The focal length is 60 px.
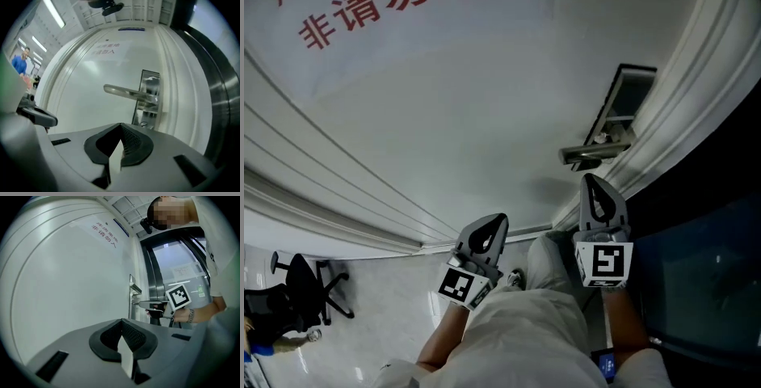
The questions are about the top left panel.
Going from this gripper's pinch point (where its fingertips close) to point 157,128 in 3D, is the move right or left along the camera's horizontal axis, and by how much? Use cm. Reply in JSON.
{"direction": "right", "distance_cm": 11.6}

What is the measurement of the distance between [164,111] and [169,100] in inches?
1.48

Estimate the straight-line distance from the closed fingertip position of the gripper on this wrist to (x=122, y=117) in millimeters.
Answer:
72

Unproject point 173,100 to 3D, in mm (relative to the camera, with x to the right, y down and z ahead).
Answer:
(154, 15, 131)

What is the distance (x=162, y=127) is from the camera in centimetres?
12.7

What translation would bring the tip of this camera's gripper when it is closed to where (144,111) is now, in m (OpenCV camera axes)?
(0.078, -0.006, 0.053)

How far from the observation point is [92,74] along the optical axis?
0.826ft

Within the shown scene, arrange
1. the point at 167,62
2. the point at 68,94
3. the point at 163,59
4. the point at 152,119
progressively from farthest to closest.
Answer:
the point at 68,94
the point at 163,59
the point at 167,62
the point at 152,119

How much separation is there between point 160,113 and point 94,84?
27.2cm

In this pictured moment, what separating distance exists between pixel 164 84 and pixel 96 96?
10.24 inches

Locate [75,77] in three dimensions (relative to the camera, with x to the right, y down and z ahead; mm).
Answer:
(-263, -104, 272)

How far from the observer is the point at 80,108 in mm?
212

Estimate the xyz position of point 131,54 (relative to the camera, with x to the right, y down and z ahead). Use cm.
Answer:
(5.7, -20.9, 24.9)

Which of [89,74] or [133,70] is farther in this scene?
[89,74]

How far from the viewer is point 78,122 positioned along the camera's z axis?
0.194 metres

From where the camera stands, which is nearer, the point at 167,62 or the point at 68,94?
the point at 167,62

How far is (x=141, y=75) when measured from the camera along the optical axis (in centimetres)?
20.4

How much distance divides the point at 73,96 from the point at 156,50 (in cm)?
51.7

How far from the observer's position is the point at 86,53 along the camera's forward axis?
13.34 inches

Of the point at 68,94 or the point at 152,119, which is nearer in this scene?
the point at 152,119

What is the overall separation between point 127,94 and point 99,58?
0.293 m

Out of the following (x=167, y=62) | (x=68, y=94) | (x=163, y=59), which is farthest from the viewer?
(x=68, y=94)

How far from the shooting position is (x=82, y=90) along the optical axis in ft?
0.774

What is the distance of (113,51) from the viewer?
0.915ft

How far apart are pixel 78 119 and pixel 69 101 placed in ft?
0.403

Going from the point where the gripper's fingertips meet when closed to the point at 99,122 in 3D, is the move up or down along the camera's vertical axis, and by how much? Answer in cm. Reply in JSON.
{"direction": "down", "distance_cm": 4.1}

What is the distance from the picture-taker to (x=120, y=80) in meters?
0.215
